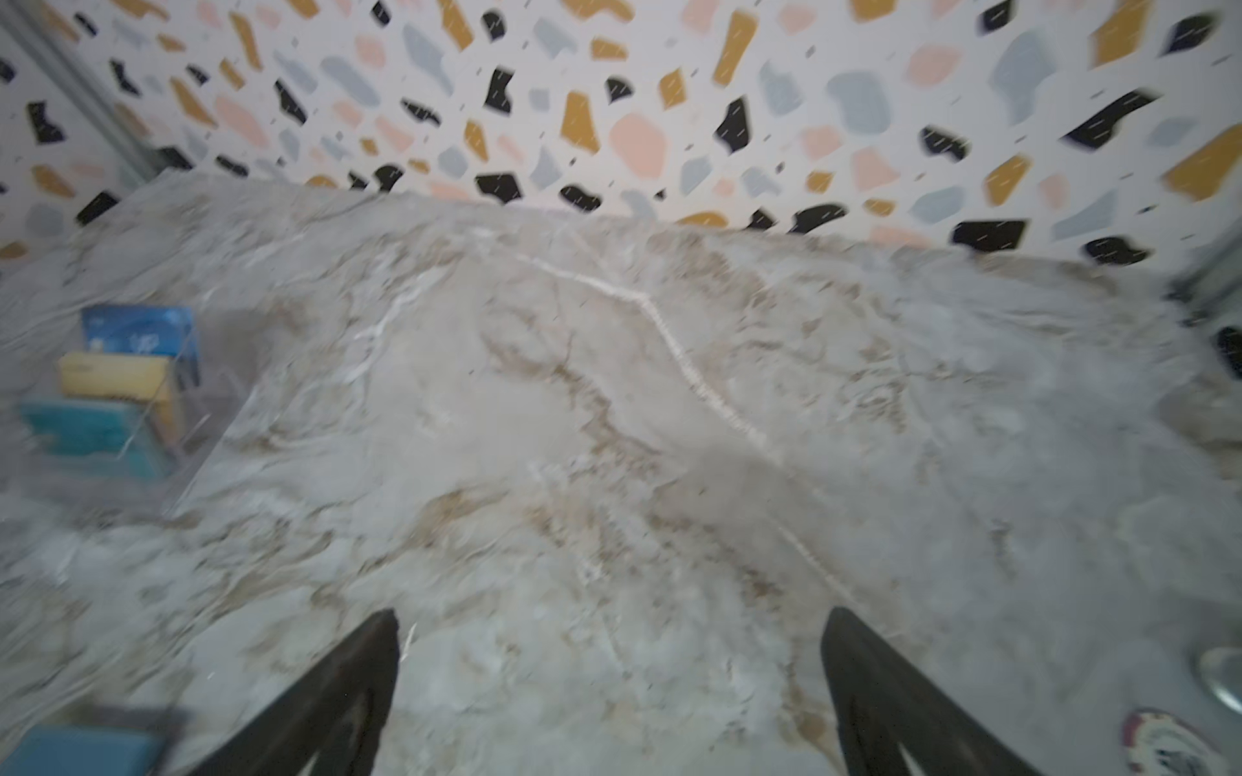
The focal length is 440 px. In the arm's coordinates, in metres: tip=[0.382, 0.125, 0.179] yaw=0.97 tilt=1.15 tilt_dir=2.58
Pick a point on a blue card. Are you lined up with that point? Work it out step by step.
Blue card: pixel (144, 330)
Going straight down, the gripper lands at: (637, 710)
Gap right in the image ~ -0.351 m
Gap up in the image ~ 0.206 m
Image right, in the arm's axes = (cos(yaw), sin(yaw)) = (cos(0.97), sin(0.97)) = (0.565, 0.825)
Image up, in the arm's axes = (-sin(yaw), cos(yaw)) = (-0.825, 0.565)
Move = gap right * image right + gap up * image up = -0.351 * (0.565, 0.825) + 0.206 * (-0.825, 0.565) = (-0.368, -0.173) m
New position = tip + move = (0.382, 0.125) + (-0.368, -0.173) = (0.014, -0.048) m
Distance to move = sqrt((-0.368)**2 + (-0.173)**2) = 0.407 m
Lined up (within 0.02 m)? 0.407 >= 0.02, so no
